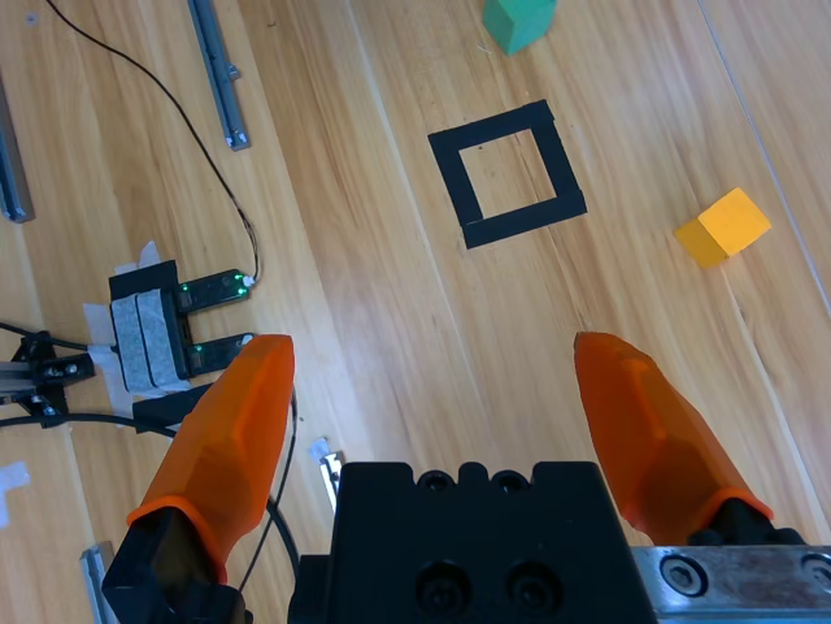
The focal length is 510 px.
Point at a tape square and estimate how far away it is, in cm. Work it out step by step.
Pixel: (451, 189)
Edges: (450, 193), (566, 154)
Apparent size = √((566 − 450)² + (193 − 154)²) = 122 px
True size ≈ 10.1 cm
Distance = focal length × true size ÷ apparent size = 510 × 10.1 ÷ 122 = 42.2 cm
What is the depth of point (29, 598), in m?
0.386
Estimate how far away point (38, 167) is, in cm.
42.3
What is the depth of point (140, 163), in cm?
42.2
